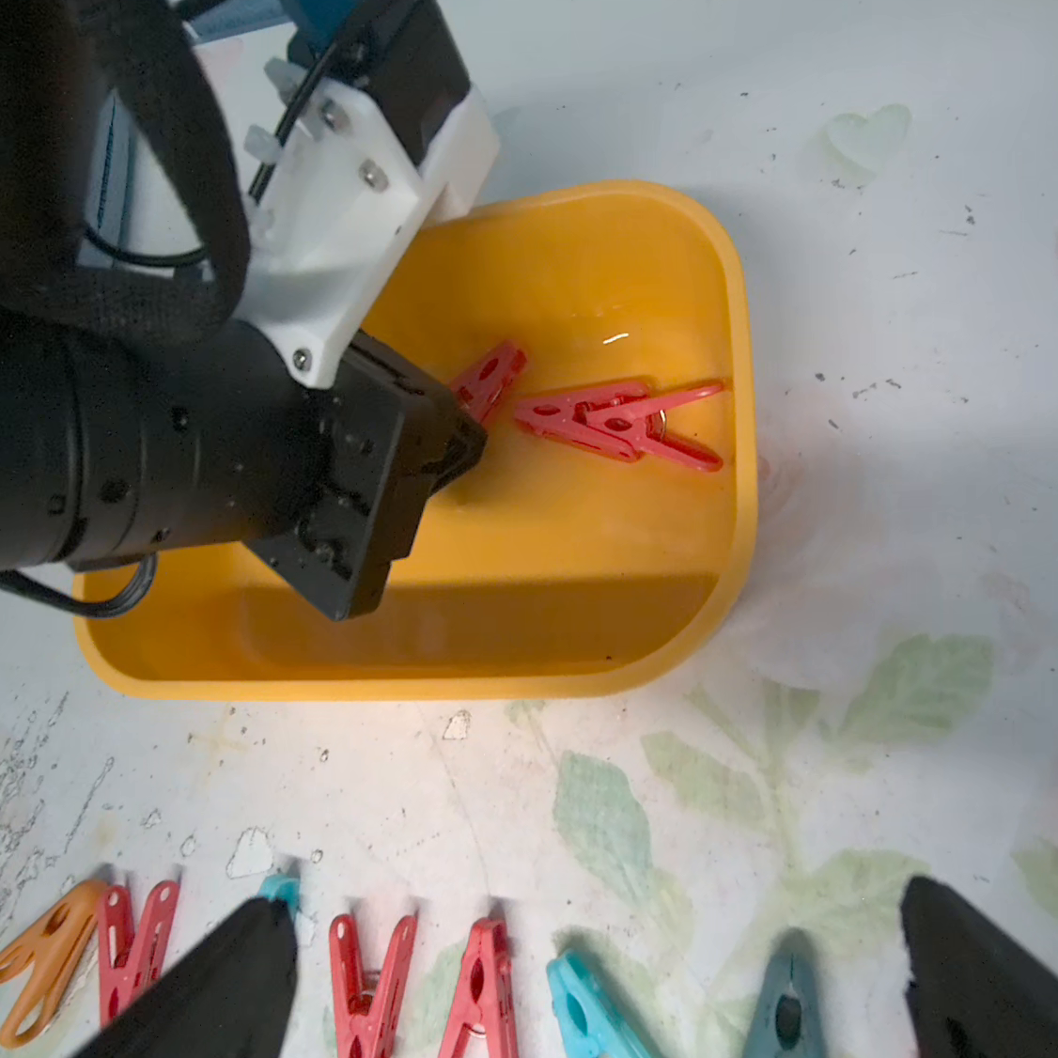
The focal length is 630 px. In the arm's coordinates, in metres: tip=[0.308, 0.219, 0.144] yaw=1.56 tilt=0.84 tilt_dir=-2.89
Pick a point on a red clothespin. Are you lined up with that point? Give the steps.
Red clothespin: at (367, 1014)
Going straight down, the gripper lands at: (691, 849)
Error right in the image ≈ -0.114 m
Error up in the image ≈ -0.052 m
Image right, in the arm's axes = (cos(yaw), sin(yaw)) = (cos(1.56), sin(1.56)) = (0.011, 1.000)
Image up, in the arm's axes = (-sin(yaw), cos(yaw)) = (-1.000, 0.011)
Move = error right · image right + error up · image up = -0.114 · (0.011, 1.000) + (-0.052) · (-1.000, 0.011) = (0.051, -0.115) m
Target = tip + move = (0.308, 0.219) + (0.051, -0.115) = (0.359, 0.104) m
Length of the move = √(0.051² + (-0.115)²) = 0.126 m
Lined up (within 0.02 m)? 0.126 ≥ 0.02, so no
